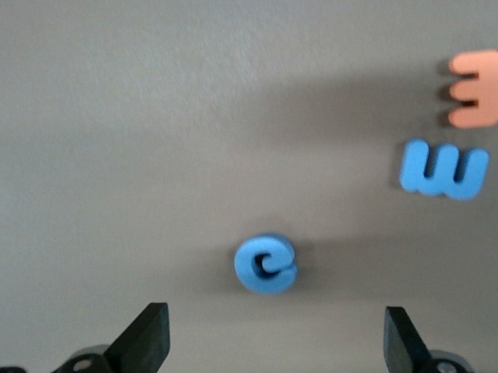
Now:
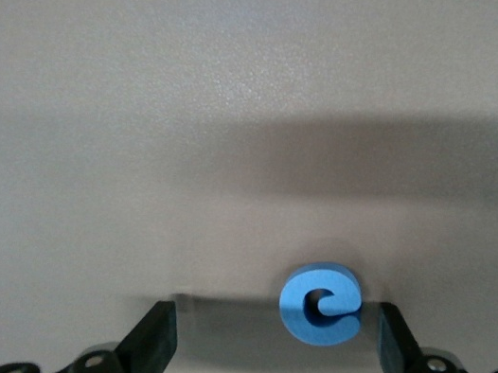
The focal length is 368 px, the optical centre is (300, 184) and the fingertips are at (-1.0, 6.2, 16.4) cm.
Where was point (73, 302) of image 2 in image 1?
[92, 291]
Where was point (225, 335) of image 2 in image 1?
[205, 297]
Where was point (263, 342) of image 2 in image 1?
[232, 297]
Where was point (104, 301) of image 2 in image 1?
[113, 287]
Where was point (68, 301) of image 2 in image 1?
[88, 291]
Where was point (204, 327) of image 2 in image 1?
[188, 293]
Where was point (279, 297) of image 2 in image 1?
[234, 262]
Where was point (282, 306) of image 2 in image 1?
[236, 269]
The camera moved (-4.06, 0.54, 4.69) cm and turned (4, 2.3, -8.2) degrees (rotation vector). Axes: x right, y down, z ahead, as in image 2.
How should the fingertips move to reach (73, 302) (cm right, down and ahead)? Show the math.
Match in image 1: (92, 291)
Lens distortion: small
Corrected for the turn = (92, 291) rotated by (-4, -2.3, 8.2) degrees = (52, 289)
Shift in x = 52 − 73 = -21 px
Pixels from centre = 52 − 300 = -248 px
Depth = (focal length × move right − pixels from centre × move ahead) / shift = (368 × (-4.06) − (-248) × 4.69) / (-21) = (-1494.08 − (-1163.12)) / (-21) = -330.96 / (-21) = 15.8 cm
Right of the camera = (x − centre x) × depth / focal length = (73 − 300) × 15.8 / 368 = -9.7 cm
Down from the camera = (y − centre y) × depth / focal length = (302 − 184) × 15.8 / 368 = 5.1 cm
From the fingertips = (right, down, depth) − fingertips = (-9.7, 5.1, 15.8) − (-1.0, 6.2, 16.4) = (-8.7, -1.1, -0.6) cm
Between the fingers? no
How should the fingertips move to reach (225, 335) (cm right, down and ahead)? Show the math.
Match in image 1: (205, 297)
Lens distortion: small
Corrected for the turn = (205, 297) rotated by (-4, -2.3, 8.2) degrees = (169, 311)
Shift in x = 169 − 225 = -56 px
Pixels from centre = 169 − 300 = -131 px
Depth = (focal length × move right − pixels from centre × move ahead) / shift = (368 × (-4.06) − (-131) × 4.69) / (-56) = (-1494.08 − (-614.39)) / (-56) = -879.69 / (-56) = 15.7 cm
Right of the camera = (x − centre x) × depth / focal length = (225 − 300) × 15.7 / 368 = -3.2 cm
Down from the camera = (y − centre y) × depth / focal length = (335 − 184) × 15.7 / 368 = 6.4 cm
From the fingertips = (right, down, depth) − fingertips = (-3.2, 6.4, 15.7) − (-1.0, 6.2, 16.4) = (-2.2, 0.2, -0.7) cm
Between the fingers? maybe
